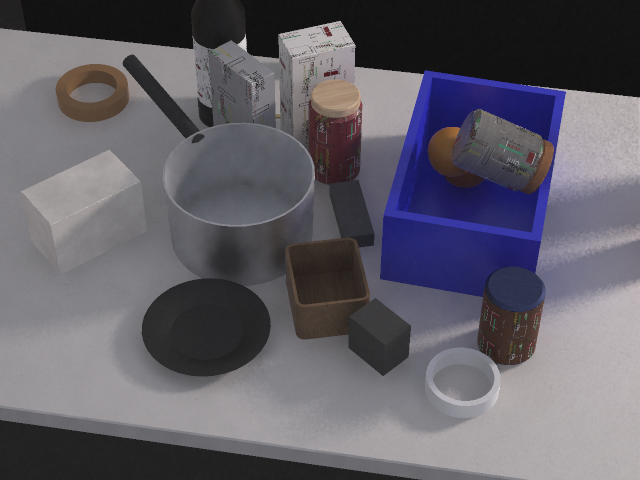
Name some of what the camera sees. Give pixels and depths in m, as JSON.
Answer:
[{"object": "box", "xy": [310, 69], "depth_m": 1.867}, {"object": "can", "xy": [511, 315], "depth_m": 1.624}]

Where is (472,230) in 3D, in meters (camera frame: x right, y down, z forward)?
(0.191, -0.012, 1.694)

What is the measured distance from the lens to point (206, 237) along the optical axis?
1.730m

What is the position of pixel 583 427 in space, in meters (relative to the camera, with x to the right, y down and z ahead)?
(0.318, 0.226, 1.630)

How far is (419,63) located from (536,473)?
106.8 centimetres

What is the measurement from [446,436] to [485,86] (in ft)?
1.753

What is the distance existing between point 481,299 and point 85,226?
1.736ft

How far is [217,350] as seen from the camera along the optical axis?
1.706 metres

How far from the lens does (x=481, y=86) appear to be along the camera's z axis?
1896 mm

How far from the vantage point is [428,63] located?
8.081 feet

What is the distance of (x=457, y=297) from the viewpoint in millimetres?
1776

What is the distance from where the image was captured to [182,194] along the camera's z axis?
1.864m

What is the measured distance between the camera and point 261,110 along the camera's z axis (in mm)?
1856

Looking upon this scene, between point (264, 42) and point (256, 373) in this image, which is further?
point (264, 42)

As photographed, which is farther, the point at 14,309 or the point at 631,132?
the point at 631,132

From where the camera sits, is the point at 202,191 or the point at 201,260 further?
the point at 202,191

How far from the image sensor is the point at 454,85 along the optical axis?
6.252ft

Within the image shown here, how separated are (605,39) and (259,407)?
1.070 meters
